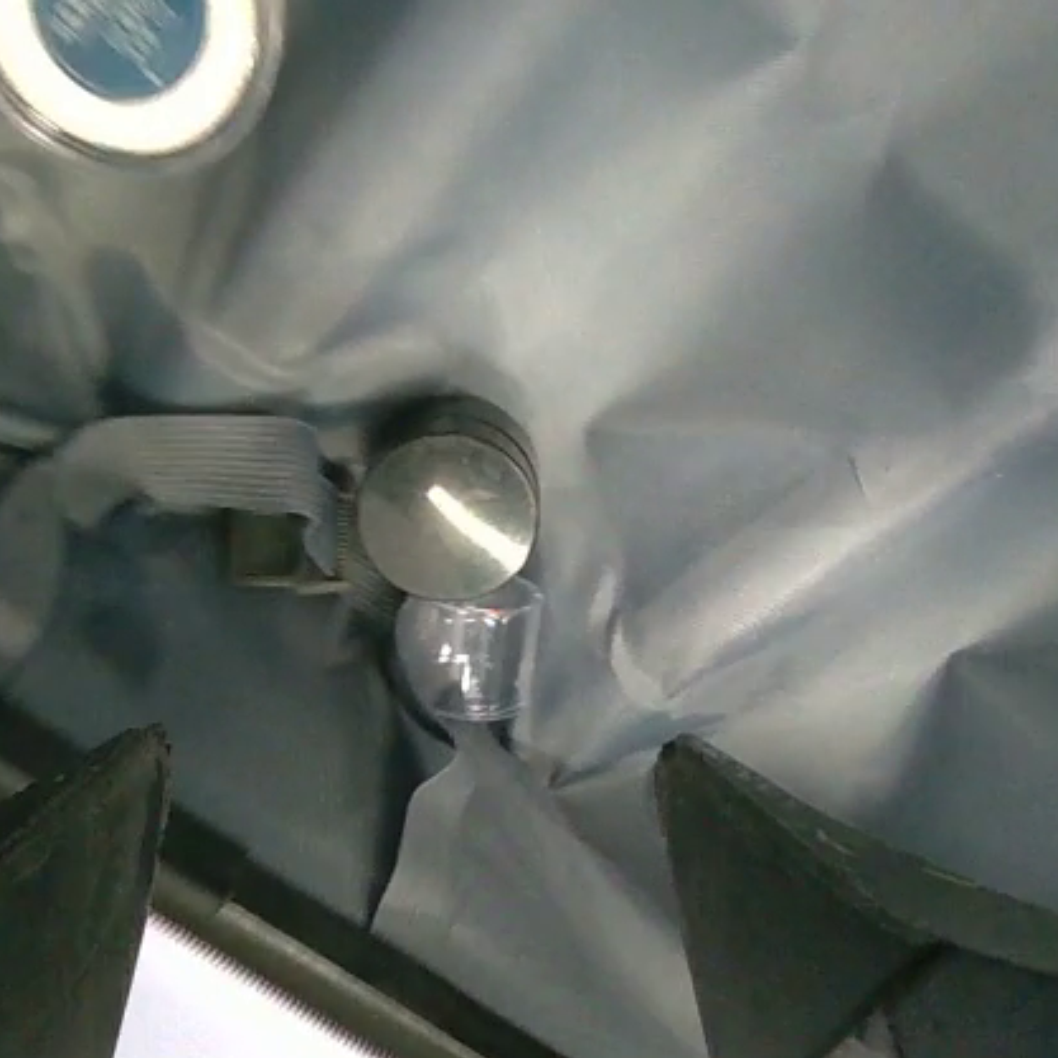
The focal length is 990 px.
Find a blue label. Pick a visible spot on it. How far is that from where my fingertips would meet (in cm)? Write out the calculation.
Where the fingertips would meet: at (409, 746), depth ≈ 14.9 cm
Blue label: at (123, 49), depth ≈ 19.2 cm
Ahead = object depth - fingertip depth = 19.2 - 14.9 = 4.3 cm
Right of the fingertips ≈ -5.7 cm
Down from the fingertips ≈ -13.1 cm
Straight-line distance = √(ahead² + right² + down²) = √(4.3² + (-5.7)² + (-13.1)²) = 14.9 cm
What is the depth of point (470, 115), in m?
0.21
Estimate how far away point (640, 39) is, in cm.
19.6
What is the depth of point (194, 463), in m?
0.25
